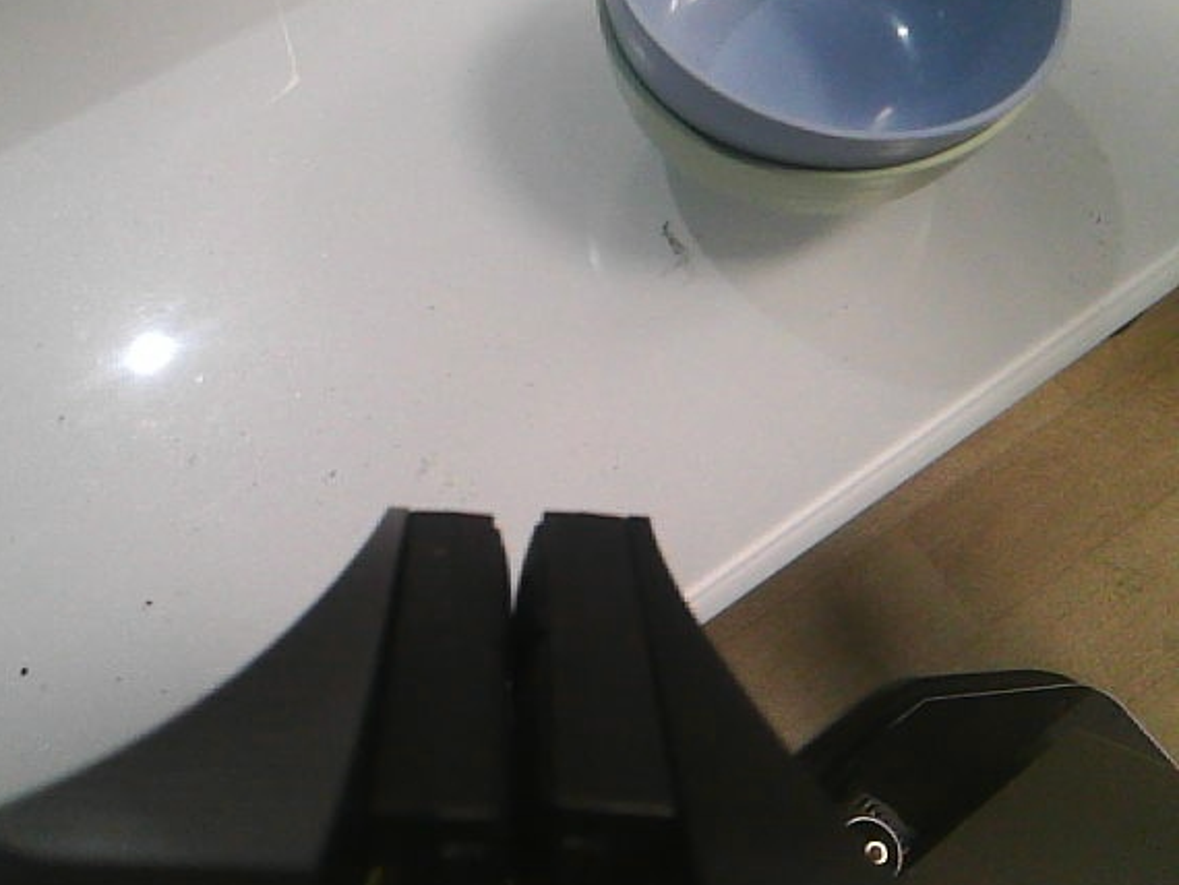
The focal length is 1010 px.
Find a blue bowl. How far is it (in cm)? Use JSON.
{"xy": [813, 36], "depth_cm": 34.2}
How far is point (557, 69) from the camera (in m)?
0.362
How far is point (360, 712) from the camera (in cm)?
7.7
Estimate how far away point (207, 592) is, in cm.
29.2
